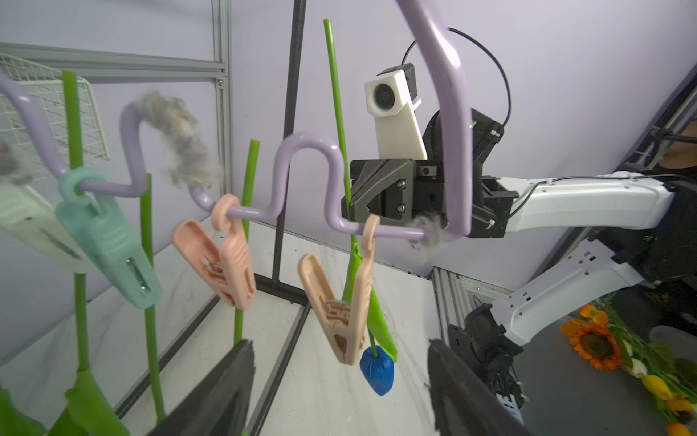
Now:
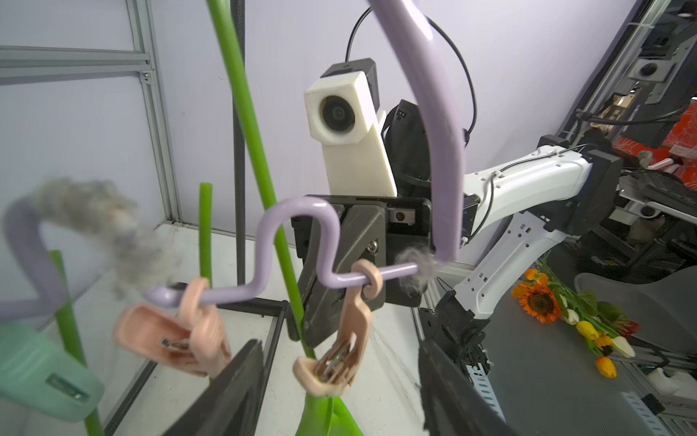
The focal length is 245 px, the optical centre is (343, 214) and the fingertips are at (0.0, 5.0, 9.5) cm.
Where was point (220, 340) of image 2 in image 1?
[244, 266]
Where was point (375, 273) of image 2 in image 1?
[378, 220]
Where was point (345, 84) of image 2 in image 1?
[389, 76]
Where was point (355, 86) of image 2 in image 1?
[395, 77]
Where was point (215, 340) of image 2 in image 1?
[239, 261]
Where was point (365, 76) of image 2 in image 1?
[404, 72]
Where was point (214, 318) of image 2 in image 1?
[241, 240]
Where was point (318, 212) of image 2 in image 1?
[323, 144]
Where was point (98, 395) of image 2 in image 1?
[156, 293]
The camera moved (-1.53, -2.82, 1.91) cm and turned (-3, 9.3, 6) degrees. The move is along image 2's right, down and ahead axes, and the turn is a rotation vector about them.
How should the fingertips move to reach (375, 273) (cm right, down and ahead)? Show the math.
Same point in image 1: (378, 220)
Lens distortion: small
Without the rotation = (378, 220) rotated by (3, -9.3, -6) degrees = (338, 206)
Shift in y = 206 − 273 = -67 px
Pixels from centre = 206 − 214 = -8 px
Depth = (focal length × move down − pixels from centre × move ahead) ÷ shift = (245 × (-2.82) − (-8) × 1.91) ÷ (-67) = (-690.9 − (-15.28)) ÷ (-67) = -675.62 ÷ (-67) = 10.1 cm
Right of the camera ≈ 1.4 cm
Down from the camera ≈ 2.3 cm
Offset = (right, down, depth) − fingertips = (1.4, 2.3, 10.1) − (0.0, 5.0, 9.5) = (1.4, -2.7, 0.6) cm
Between the fingers? no
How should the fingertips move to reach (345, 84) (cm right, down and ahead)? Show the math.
Same point in image 1: (389, 76)
Lens distortion: small, but non-square pixels can throw off triangulation
Depth ≈ 12.8 cm
Right of the camera ≈ 0.1 cm
Down from the camera ≈ -6.4 cm
Offset = (right, down, depth) − fingertips = (0.1, -6.4, 12.8) − (0.0, 5.0, 9.5) = (0.1, -11.4, 3.3) cm
Between the fingers? no
